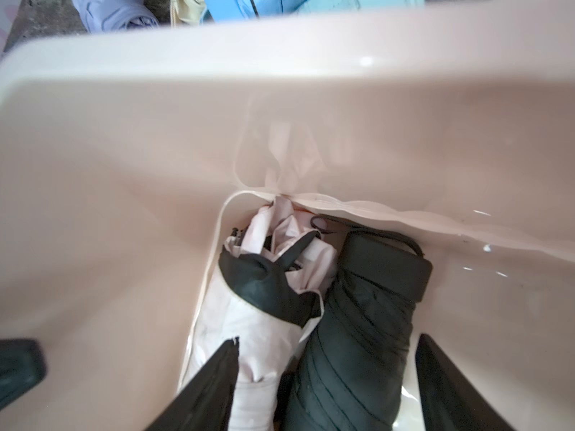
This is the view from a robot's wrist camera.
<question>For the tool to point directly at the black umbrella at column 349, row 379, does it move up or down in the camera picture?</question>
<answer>down</answer>
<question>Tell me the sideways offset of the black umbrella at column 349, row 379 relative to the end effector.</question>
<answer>right by 0.5 inches</answer>
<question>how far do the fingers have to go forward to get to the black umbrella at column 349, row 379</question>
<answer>approx. 0.7 inches</answer>
